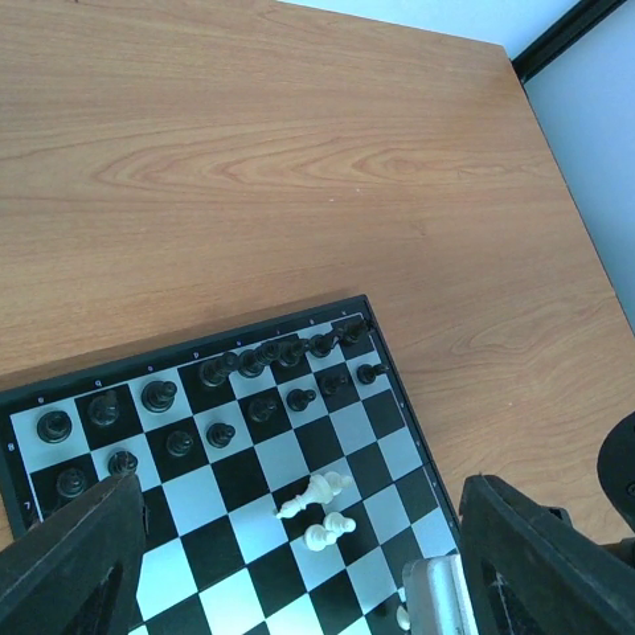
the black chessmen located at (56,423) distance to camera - 282 mm
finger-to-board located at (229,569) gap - 241 mm
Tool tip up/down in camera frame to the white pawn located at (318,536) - Down
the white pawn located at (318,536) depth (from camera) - 330 mm
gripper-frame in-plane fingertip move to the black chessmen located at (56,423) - 135 mm to the left, 99 mm down
